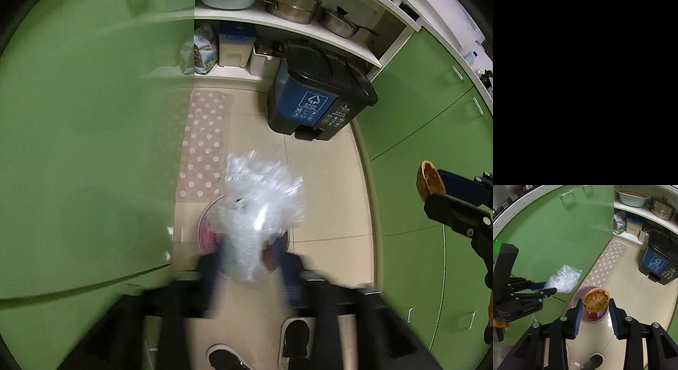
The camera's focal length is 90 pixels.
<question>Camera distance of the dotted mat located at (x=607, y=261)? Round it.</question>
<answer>88 centimeters.</answer>
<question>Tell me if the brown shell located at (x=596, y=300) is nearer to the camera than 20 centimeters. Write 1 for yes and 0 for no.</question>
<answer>1</answer>
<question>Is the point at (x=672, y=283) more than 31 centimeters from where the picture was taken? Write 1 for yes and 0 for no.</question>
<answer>1</answer>
